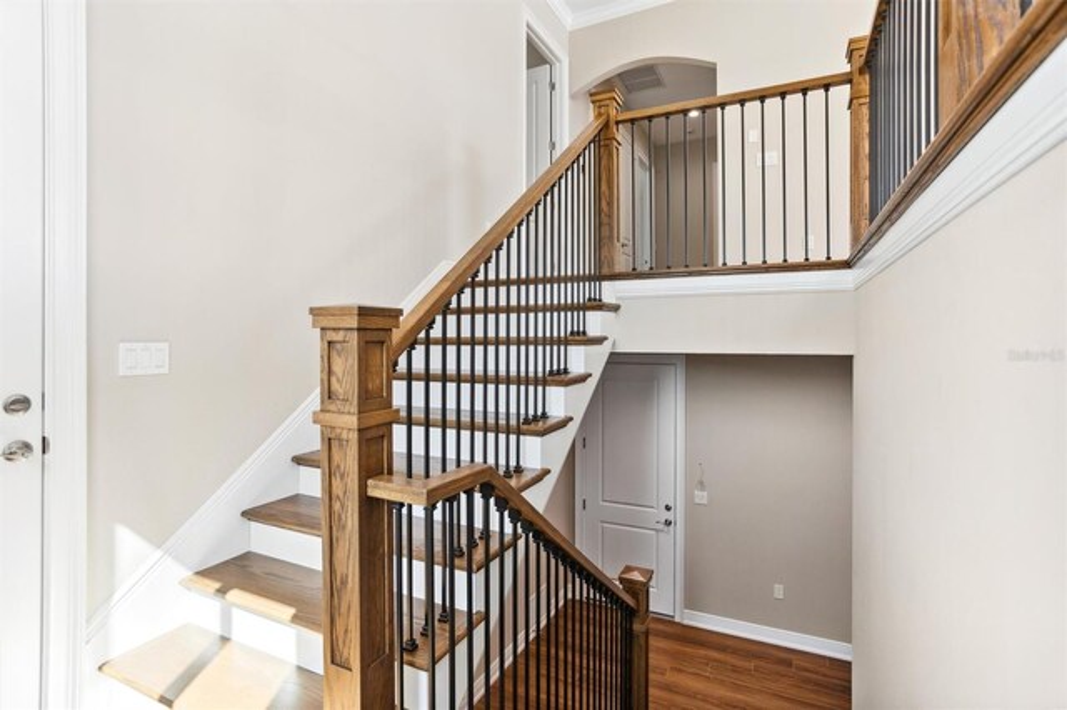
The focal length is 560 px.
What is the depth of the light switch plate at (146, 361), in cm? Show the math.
Endpoints: (117, 359), (170, 358)
Actual size ≈ 17.6 cm
Size in pixels = √((170 − 117)² + (359 − 358)²) = 53 px
Depth = focal length × actual size / size in pixels = 560 × 17.6 / 53 = 186.0 cm
